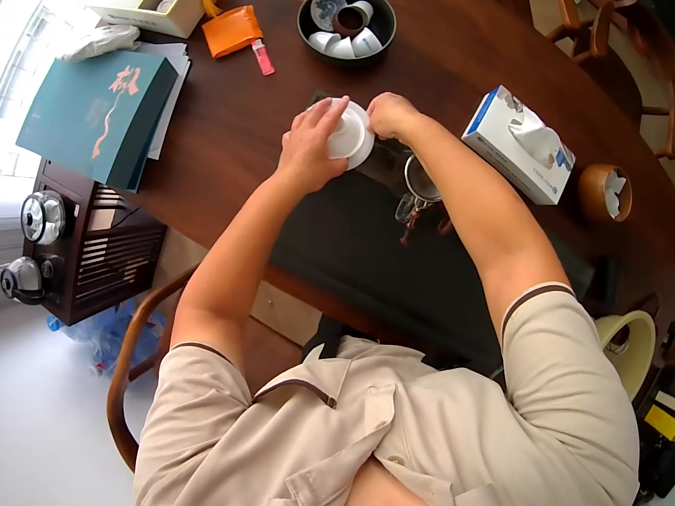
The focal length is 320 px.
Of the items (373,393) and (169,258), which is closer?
(373,393)

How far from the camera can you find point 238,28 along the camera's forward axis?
508 mm

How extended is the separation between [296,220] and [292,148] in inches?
6.06

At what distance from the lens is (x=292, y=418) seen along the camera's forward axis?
0.761 feet

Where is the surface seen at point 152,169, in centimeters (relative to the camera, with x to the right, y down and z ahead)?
(-37.4, -16.5, 55.2)

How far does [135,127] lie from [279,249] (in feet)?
1.173

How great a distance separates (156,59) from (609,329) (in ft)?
3.690

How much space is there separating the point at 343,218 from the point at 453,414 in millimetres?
373

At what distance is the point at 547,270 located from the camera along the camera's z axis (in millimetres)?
254

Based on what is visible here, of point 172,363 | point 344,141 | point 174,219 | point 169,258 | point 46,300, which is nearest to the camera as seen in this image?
point 172,363

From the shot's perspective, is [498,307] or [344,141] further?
[344,141]

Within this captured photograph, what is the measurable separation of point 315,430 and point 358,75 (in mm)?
574

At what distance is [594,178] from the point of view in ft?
1.679

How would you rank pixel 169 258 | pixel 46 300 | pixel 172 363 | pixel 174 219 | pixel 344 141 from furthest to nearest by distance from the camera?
pixel 169 258, pixel 46 300, pixel 174 219, pixel 344 141, pixel 172 363

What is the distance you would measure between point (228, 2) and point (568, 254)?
3.066 ft

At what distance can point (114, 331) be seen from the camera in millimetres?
1160

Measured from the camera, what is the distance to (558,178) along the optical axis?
19.90 inches

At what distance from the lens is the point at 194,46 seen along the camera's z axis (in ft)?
1.707

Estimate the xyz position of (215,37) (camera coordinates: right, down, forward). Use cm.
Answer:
(-24.6, -43.7, 51.1)

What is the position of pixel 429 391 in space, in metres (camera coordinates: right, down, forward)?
(0.082, 0.124, 0.260)

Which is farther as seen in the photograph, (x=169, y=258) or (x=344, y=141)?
(x=169, y=258)

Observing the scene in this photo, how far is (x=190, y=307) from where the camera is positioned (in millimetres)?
322

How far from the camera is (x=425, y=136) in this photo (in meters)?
0.352
